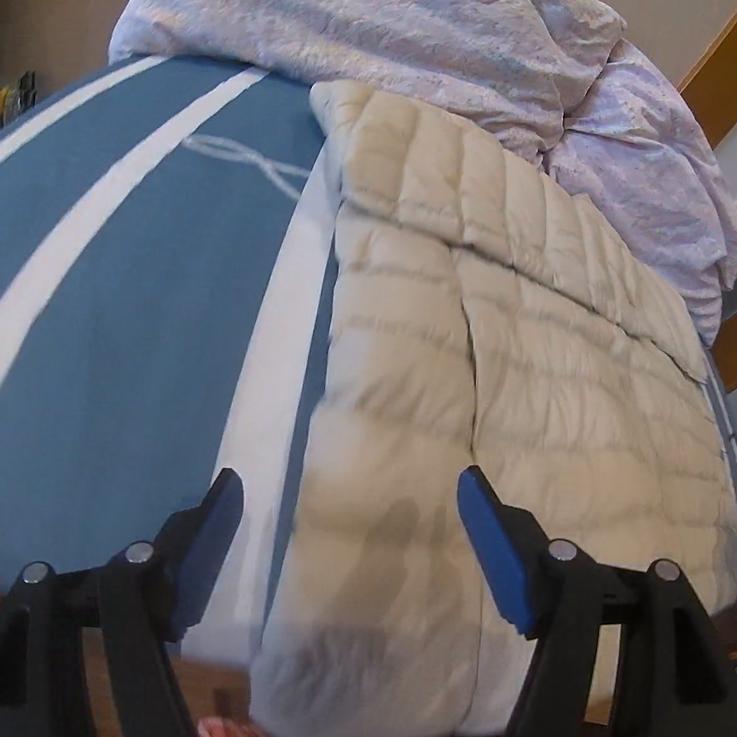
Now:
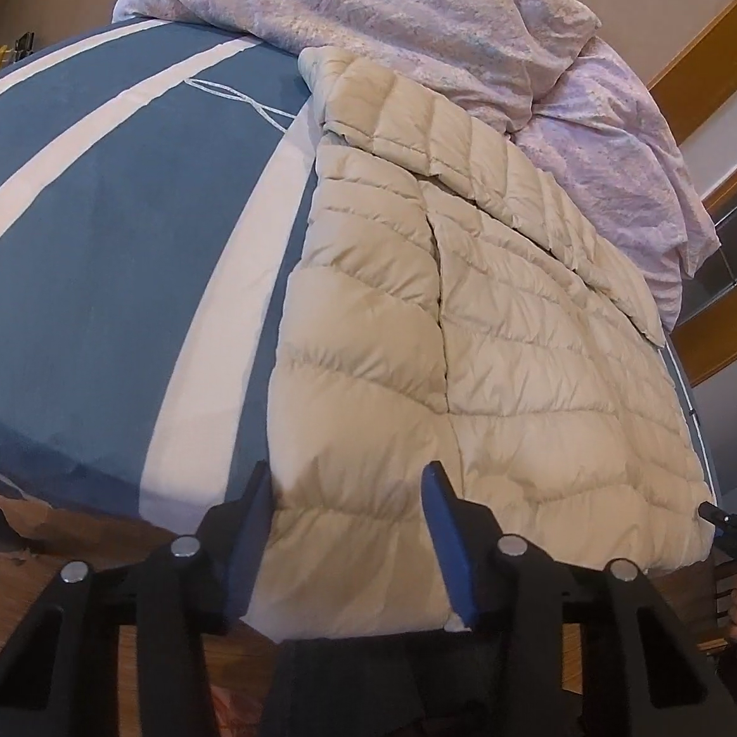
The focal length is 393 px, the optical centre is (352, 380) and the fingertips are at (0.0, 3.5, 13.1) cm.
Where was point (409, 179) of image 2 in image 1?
[441, 251]
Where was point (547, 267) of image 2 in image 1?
[589, 332]
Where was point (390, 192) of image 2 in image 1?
[420, 280]
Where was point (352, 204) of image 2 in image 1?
[377, 315]
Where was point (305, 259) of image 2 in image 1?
[326, 403]
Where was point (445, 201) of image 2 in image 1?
[481, 275]
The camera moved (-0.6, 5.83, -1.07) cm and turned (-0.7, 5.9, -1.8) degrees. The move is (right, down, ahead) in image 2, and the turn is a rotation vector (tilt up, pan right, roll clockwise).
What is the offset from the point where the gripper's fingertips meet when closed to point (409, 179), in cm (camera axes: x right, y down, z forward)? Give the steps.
Same point in image 1: (441, 251)
Lens distortion: too large to triangulate
Estimated depth ≈ 24.3 cm
Right of the camera ≈ 4.0 cm
Down from the camera ≈ -13.9 cm
Offset = (right, down, depth) - fingertips = (4.0, -13.9, 24.3) - (0.0, 3.5, 13.1) = (4.0, -17.4, 11.2) cm
Between the fingers? no
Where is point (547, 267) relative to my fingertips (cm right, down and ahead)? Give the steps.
Same point in image 1: (589, 332)
Lens distortion: too large to triangulate
Estimated depth ≈ 28.8 cm
Right of the camera ≈ 16.2 cm
Down from the camera ≈ -9.4 cm
Offset = (right, down, depth) - fingertips = (16.2, -9.4, 28.8) - (0.0, 3.5, 13.1) = (16.2, -12.9, 15.7) cm
Between the fingers? no
